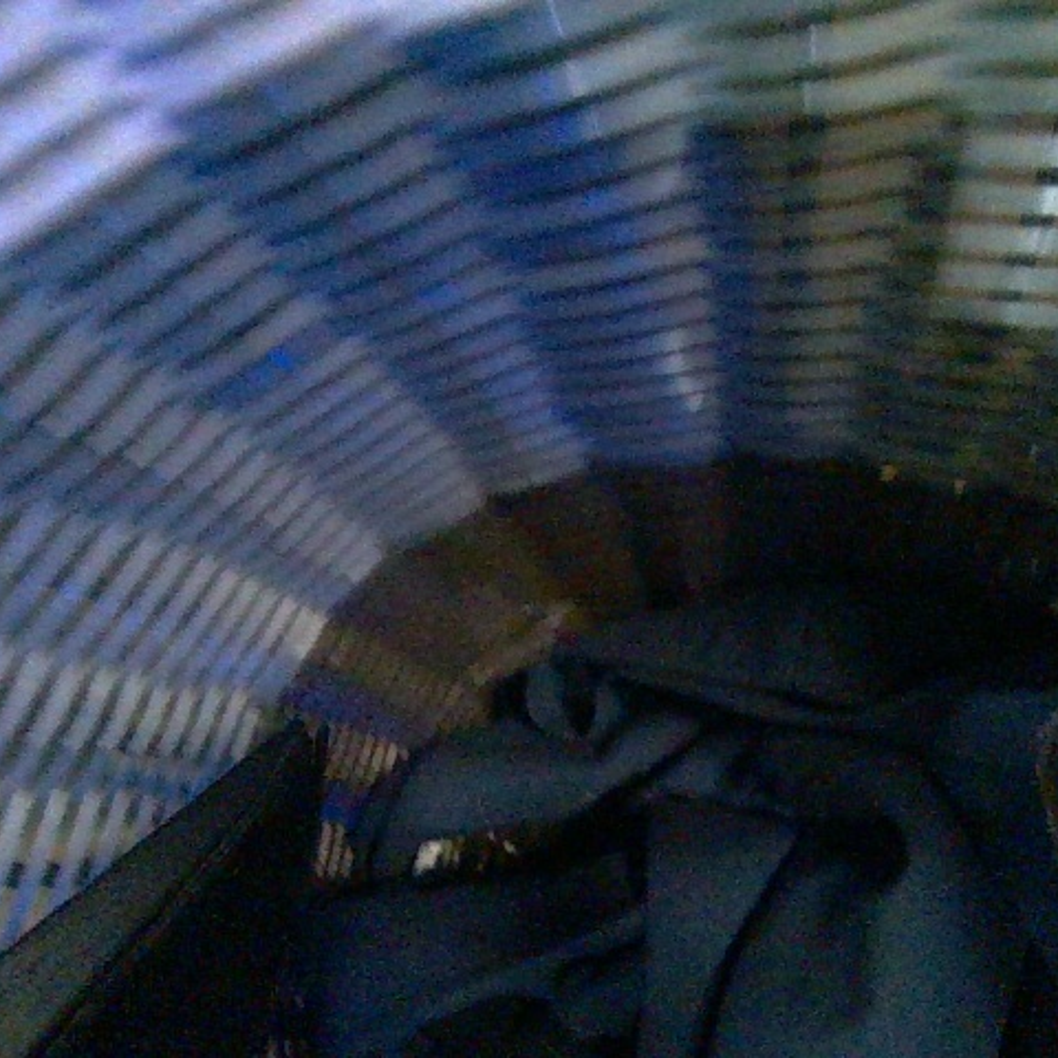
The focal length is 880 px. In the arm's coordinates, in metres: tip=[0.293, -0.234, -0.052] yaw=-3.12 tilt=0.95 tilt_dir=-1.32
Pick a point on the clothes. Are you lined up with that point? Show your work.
Clothes: pixel (717, 884)
Where the gripper would land if lowered straight down: (785, 834)
Offset right in the image ≈ -0.018 m
Offset up in the image ≈ -0.014 m
Image right, in the arm's axes = (cos(yaw), sin(yaw)) = (cos(-3.12), sin(-3.12)) = (-1.000, -0.022)
Image up, in the arm's axes = (-sin(yaw), cos(yaw)) = (0.022, -1.000)
Move = offset right × image right + offset up × image up = -0.018 × (-1.000, -0.022) + (-0.014) × (0.022, -1.000) = (0.018, 0.014) m
Goal = tip + move = (0.293, -0.234) + (0.018, 0.014) = (0.311, -0.220) m
Distance to move = √(0.018² + 0.014²) = 0.023 m
Lined up (within 0.02 m)? 0.023 ≥ 0.02, so no
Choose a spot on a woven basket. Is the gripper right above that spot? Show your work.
Woven basket: pixel (322, 331)
Where the gripper would land if lowered straight down: (785, 834)
Offset right in the image ≈ -0.075 m
Offset up in the image ≈ 0.090 m
Image right, in the arm's axes = (cos(yaw), sin(yaw)) = (cos(-3.12), sin(-3.12)) = (-1.000, -0.022)
Image up, in the arm's axes = (-sin(yaw), cos(yaw)) = (0.022, -1.000)
Move = offset right × image right + offset up × image up = -0.075 × (-1.000, -0.022) + 0.090 × (0.022, -1.000) = (0.077, -0.088) m
Goal = tip + move = (0.293, -0.234) + (0.077, -0.088) = (0.370, -0.322) m
Distance to move = √(0.077² + (-0.088)²) = 0.117 m
Lined up (within 0.02 m)? 0.117 ≥ 0.02, so no
